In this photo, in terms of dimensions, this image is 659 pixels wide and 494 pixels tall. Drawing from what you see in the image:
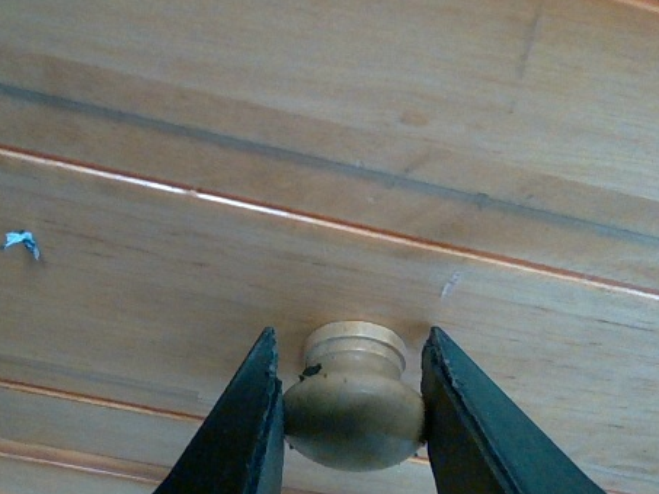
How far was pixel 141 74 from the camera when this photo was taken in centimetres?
6.8

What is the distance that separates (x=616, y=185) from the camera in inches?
3.10

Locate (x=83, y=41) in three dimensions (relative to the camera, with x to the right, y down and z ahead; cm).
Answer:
(-2.9, -2.4, 6.5)

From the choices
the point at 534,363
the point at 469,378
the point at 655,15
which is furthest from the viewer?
the point at 534,363

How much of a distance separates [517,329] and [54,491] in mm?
144

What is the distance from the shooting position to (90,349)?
0.370ft

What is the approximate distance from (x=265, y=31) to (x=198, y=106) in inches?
0.54

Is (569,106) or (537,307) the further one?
(537,307)

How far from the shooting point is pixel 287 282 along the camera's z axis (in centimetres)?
9.6

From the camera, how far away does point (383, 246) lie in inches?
3.48

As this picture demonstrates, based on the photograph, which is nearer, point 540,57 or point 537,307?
point 540,57

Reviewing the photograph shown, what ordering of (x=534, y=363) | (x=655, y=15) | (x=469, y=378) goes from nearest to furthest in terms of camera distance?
1. (x=655, y=15)
2. (x=469, y=378)
3. (x=534, y=363)

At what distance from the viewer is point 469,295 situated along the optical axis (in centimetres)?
9.7

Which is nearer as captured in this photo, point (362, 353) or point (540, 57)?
point (540, 57)

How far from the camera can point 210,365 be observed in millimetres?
115

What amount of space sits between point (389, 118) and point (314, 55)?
0.041 ft

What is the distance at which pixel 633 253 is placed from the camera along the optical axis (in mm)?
88

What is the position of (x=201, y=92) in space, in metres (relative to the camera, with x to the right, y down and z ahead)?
(-0.016, -0.019, 0.070)

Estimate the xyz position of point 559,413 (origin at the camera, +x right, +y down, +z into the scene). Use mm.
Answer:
(46, 34, 122)

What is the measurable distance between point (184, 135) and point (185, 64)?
0.036 feet

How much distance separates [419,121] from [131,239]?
4.8 cm

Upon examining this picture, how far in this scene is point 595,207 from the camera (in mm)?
82

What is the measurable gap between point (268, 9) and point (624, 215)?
2.21 inches
